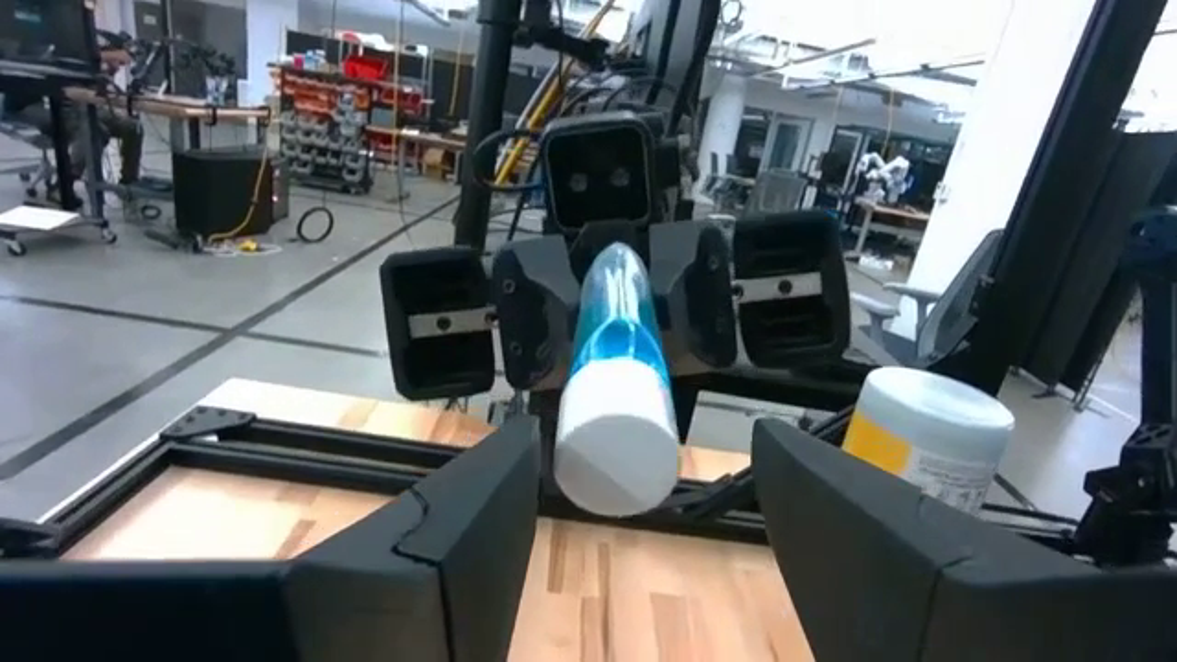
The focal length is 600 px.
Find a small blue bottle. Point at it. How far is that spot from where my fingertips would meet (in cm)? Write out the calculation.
Where the fingertips would meet: at (649, 440), depth: about 11.0 cm
Small blue bottle: at (615, 460), depth: about 10.5 cm
Ahead = object depth - fingertip depth = 10.5 - 11.0 = -0.5 cm
Right of the fingertips: about -0.6 cm
Down from the fingertips: about 0.3 cm
Distance = sqrt(ahead^2 + right^2 + down^2) = sqrt((-0.5)^2 + (-0.6)^2 + 0.3^2) = 0.8 cm
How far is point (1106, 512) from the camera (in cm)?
62.8
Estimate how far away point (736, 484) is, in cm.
57.7
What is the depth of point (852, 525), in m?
0.073
